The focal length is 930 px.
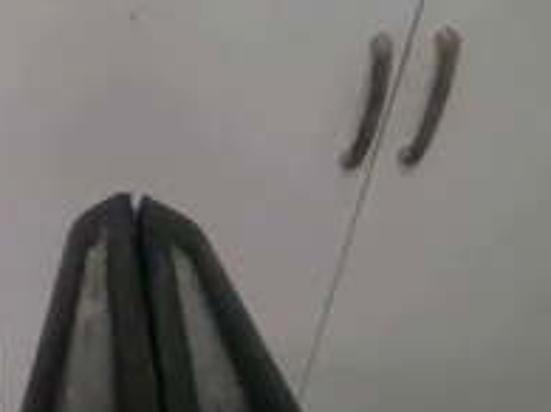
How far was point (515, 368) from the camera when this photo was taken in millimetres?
925

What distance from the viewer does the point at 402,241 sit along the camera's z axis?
0.768 metres

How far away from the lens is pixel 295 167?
684 millimetres

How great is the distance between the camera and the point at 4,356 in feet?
2.379

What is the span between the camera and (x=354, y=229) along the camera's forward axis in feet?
2.443

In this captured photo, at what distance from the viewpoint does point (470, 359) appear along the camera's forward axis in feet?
2.948

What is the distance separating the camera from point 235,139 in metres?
0.649

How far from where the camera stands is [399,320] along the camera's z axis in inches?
32.89

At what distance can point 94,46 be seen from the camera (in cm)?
56.6
